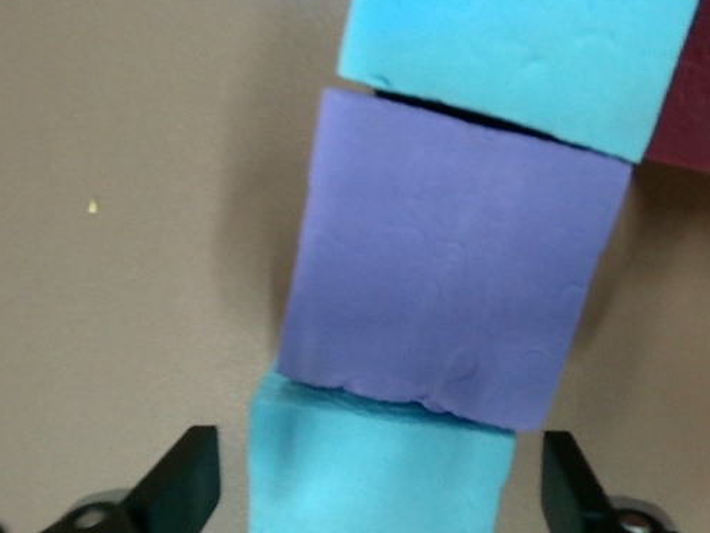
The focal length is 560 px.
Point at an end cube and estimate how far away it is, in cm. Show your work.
Position in the image: (368, 467)
Opposite edges: (249, 480), (501, 493)
Span in pixels = √((501 - 249)² + (493 - 480)²) = 252 px
Physical span ≈ 5.5 cm
Distance = focal length · physical span / span in pixels = 560 · 5.5 / 252 = 12.2 cm
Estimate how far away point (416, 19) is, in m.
0.098
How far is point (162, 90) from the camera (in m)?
0.157
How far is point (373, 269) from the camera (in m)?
0.109
